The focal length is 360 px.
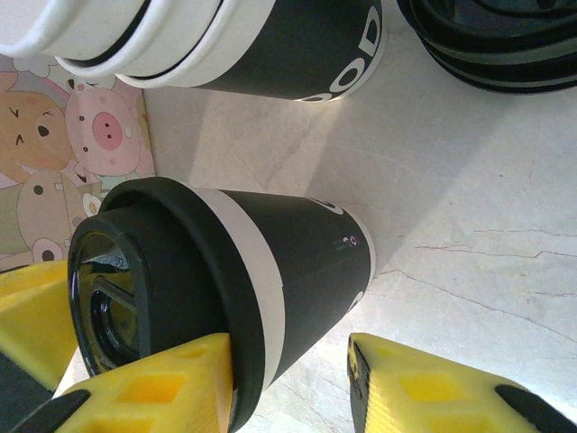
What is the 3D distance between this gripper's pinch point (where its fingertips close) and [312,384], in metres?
0.15

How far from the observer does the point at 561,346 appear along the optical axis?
0.14m

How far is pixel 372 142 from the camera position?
0.602ft

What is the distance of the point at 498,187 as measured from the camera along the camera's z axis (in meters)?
0.15

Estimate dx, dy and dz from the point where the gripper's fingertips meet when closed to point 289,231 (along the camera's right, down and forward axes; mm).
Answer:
(0, -30, 34)

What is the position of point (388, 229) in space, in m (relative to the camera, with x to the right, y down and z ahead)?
(0.053, 0.006, 0.183)

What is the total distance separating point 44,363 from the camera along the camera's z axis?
4.80 inches

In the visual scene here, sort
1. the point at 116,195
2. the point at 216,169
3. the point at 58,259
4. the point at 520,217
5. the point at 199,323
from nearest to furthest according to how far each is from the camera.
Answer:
the point at 199,323, the point at 116,195, the point at 520,217, the point at 58,259, the point at 216,169

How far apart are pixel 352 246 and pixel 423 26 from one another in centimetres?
9.1

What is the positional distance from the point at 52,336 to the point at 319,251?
0.10 metres

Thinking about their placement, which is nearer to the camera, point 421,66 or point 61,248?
point 421,66

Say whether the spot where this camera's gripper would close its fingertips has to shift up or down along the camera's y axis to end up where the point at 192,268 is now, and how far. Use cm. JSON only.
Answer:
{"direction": "up", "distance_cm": 2.2}

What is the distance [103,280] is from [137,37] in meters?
0.07

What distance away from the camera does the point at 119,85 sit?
0.913 ft

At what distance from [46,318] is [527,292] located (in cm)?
19.0

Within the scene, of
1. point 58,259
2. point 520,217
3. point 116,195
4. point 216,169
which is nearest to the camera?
point 116,195

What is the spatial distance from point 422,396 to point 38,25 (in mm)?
110

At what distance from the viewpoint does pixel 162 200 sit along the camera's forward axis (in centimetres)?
10.3

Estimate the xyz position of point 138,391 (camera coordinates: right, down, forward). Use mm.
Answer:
(-29, 34, 69)

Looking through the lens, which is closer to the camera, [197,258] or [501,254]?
[197,258]

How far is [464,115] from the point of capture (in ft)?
0.51

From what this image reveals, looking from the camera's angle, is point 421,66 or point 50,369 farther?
point 421,66

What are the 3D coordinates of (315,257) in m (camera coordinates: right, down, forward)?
(0.012, 0.015, 0.131)

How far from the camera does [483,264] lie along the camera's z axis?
0.16 metres

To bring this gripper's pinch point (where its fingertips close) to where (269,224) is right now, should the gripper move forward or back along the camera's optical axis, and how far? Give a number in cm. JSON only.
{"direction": "forward", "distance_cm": 2.7}

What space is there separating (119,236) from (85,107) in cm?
20.2

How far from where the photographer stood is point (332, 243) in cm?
14.7
